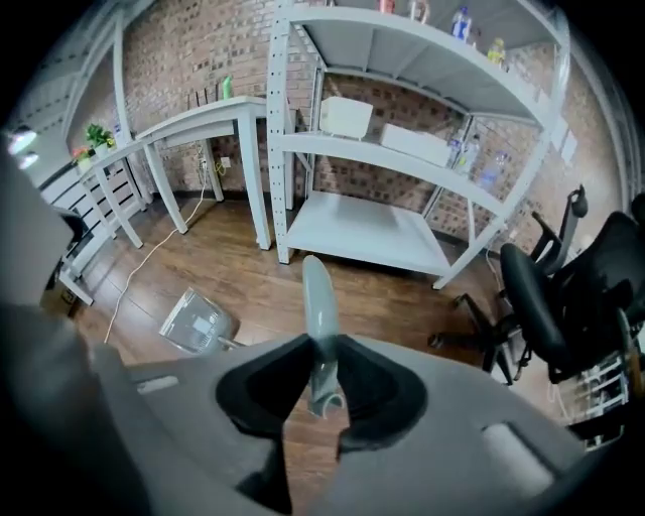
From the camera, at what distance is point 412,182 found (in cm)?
96.1

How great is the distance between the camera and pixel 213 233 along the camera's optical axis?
943 millimetres

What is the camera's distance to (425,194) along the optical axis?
99.6 centimetres

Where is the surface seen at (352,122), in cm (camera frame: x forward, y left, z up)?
(40.1, -9.1, 45.7)

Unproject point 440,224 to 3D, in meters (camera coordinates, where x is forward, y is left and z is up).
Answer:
(1.148, -1.039, 0.315)

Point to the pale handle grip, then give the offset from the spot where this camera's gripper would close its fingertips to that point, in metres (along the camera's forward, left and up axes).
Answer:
(320, 301), offset (0.004, -0.004, 0.021)

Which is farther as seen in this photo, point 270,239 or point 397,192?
point 397,192

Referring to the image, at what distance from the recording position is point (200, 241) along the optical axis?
0.879 metres

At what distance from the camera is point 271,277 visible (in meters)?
0.776

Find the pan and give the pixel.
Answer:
[199, 320]

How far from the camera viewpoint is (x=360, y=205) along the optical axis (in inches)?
40.74

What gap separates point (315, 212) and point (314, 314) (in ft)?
2.818

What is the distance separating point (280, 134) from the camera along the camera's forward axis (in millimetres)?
389

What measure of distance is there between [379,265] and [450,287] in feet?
1.844

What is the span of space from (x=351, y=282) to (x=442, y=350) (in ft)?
2.024

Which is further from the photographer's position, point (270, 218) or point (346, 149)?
point (270, 218)

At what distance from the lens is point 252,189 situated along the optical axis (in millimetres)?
607

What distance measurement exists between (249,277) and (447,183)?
38.05 inches

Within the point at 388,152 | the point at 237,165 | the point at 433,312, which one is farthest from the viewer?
the point at 237,165
